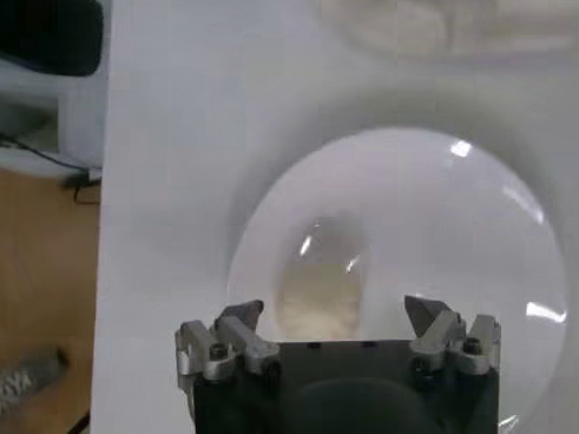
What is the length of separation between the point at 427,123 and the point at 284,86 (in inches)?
5.52

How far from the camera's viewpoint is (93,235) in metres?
1.095

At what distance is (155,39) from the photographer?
374mm

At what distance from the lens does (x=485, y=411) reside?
12.5 cm

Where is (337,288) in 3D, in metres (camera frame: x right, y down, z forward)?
(0.046, 0.067, 0.362)

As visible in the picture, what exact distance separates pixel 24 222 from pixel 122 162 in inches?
36.32

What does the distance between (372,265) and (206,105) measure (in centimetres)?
21.5

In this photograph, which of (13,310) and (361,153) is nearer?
(361,153)

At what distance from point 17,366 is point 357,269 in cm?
111.3

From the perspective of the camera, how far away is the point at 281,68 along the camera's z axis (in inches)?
14.53

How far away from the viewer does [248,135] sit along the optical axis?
1.214ft

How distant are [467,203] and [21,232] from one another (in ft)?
3.831

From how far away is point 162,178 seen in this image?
1.224 ft

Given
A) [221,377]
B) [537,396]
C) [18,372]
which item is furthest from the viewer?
[18,372]

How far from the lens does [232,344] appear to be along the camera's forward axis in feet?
0.537

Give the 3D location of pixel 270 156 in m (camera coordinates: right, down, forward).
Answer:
(-0.017, -0.057, 0.369)

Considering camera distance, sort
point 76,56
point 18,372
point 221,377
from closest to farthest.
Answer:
point 221,377 < point 76,56 < point 18,372

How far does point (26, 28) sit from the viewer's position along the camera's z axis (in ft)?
2.596

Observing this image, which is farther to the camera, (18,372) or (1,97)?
(18,372)

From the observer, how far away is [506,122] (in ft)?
1.181

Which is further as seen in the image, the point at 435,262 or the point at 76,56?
the point at 76,56

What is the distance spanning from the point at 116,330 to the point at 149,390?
6.4 cm

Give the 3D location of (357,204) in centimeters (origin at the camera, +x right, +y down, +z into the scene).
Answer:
(6.4, -1.1, 35.8)
